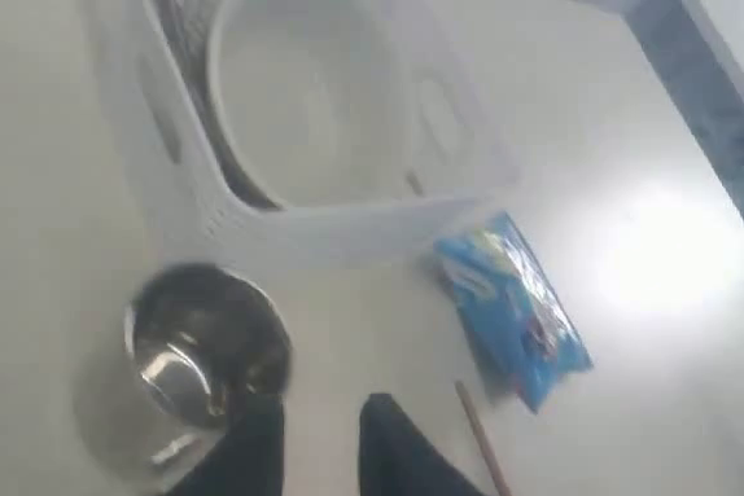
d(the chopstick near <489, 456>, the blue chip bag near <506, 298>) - 4.0 in
